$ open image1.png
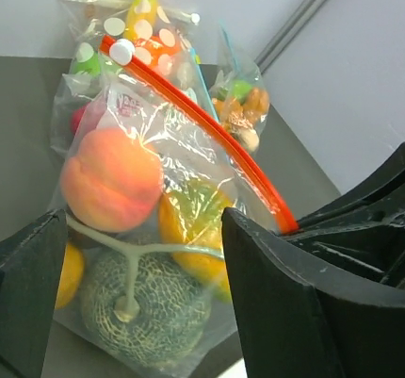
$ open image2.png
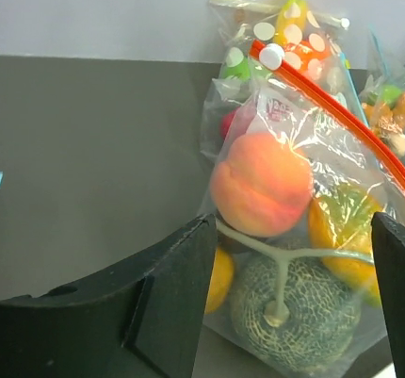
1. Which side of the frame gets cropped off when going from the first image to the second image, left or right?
Right.
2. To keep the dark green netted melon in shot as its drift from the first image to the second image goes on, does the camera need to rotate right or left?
Right.
